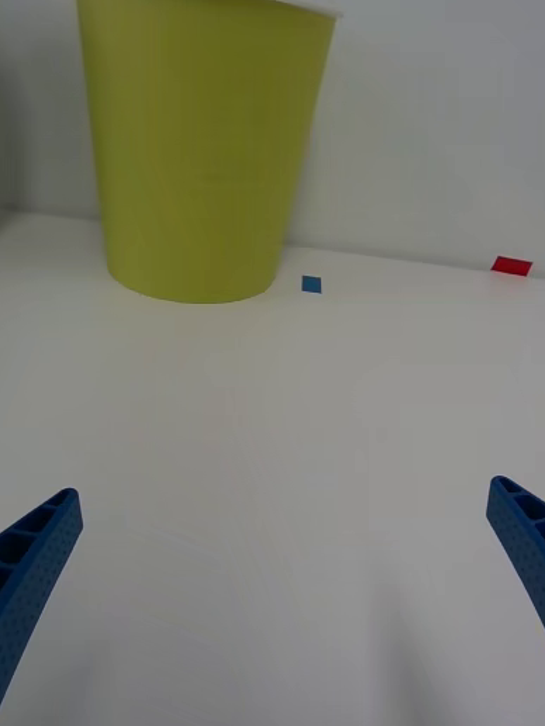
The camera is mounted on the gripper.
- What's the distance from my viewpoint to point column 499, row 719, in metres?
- Maybe 0.206 m.
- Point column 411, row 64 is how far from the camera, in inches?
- It's 20.4 in away.
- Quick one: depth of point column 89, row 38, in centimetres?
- That's 37.5 cm.
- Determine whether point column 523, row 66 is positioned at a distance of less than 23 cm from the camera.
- No
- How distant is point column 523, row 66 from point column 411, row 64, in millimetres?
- It comes to 109 mm.
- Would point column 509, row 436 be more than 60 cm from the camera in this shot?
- No
